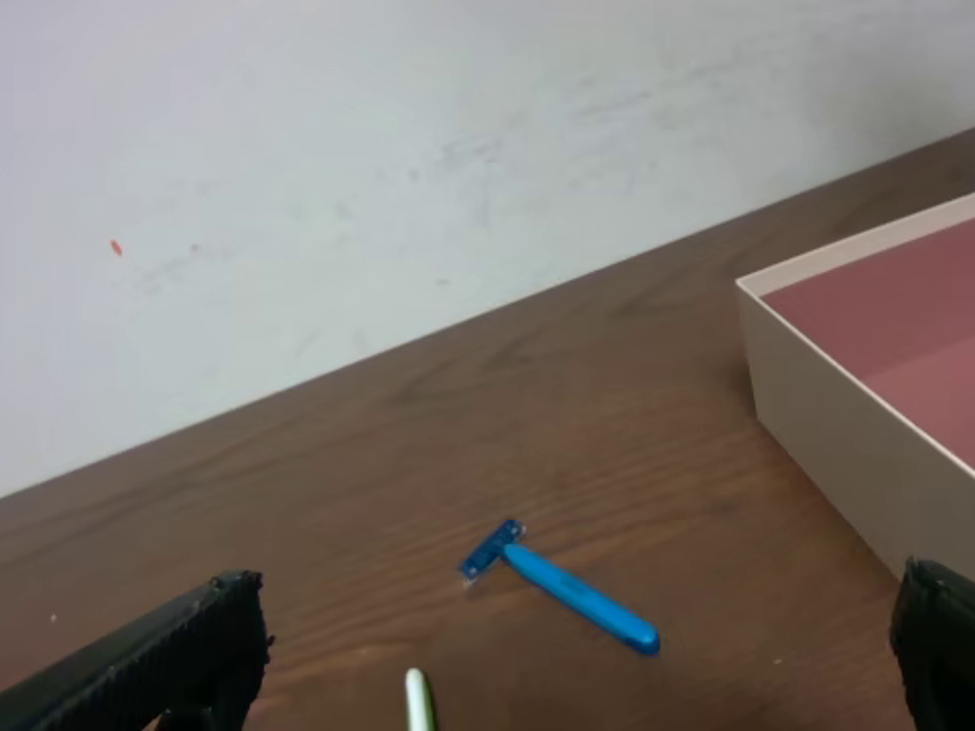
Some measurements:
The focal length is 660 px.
how far the blue razor from gripper fingers 21.3 cm
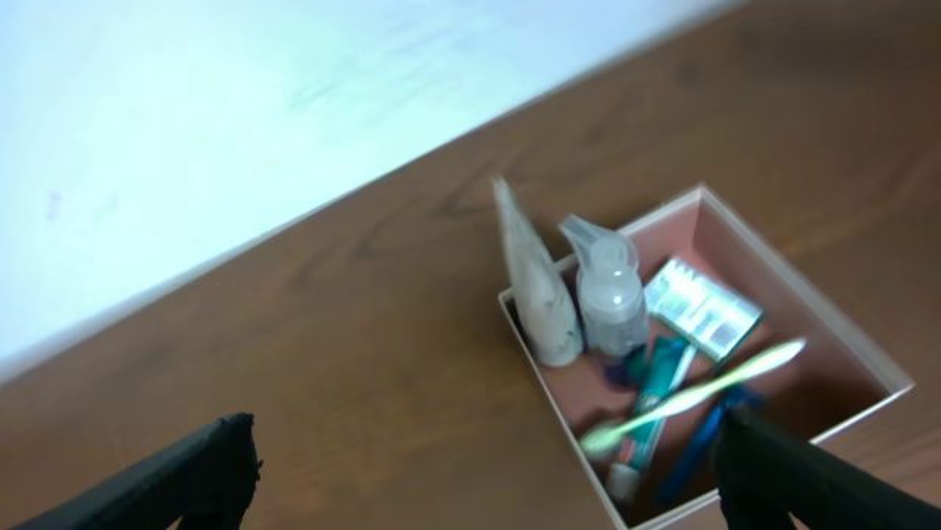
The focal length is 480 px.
how far the container located at x=838, y=383 from gripper fingers 35.6 cm
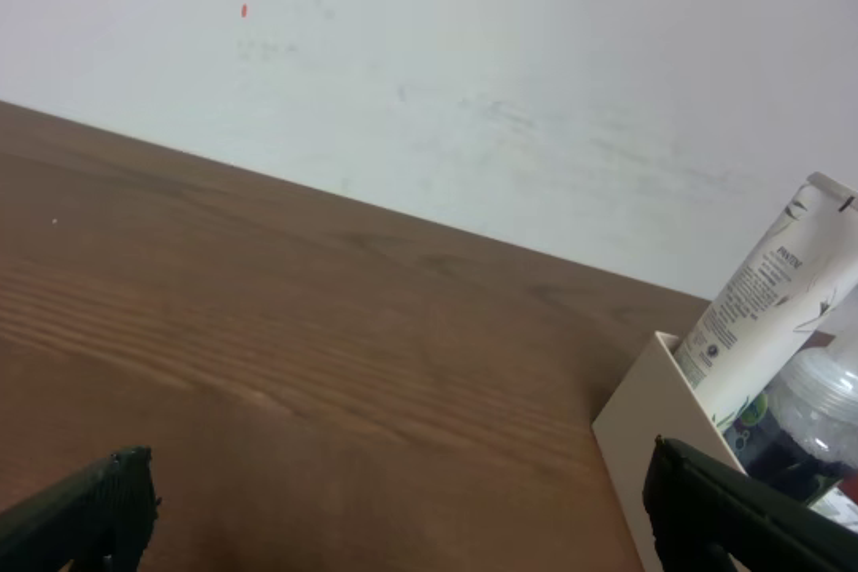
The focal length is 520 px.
how far the tube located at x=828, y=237 from gripper fingers 29.6 cm
